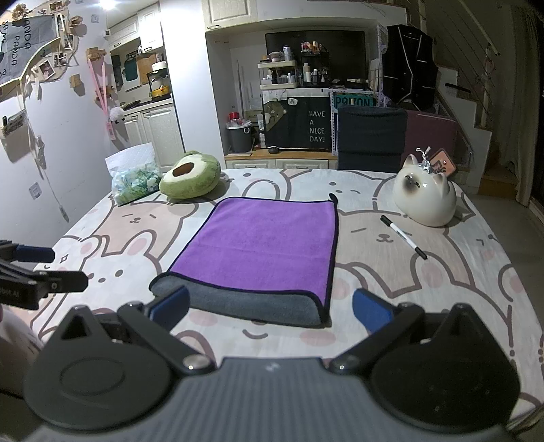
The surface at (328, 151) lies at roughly 220 centimeters from the camera.
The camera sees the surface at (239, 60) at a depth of 213 centimeters.
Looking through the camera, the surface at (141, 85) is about 245 centimeters away.
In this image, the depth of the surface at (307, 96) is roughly 194 centimeters.
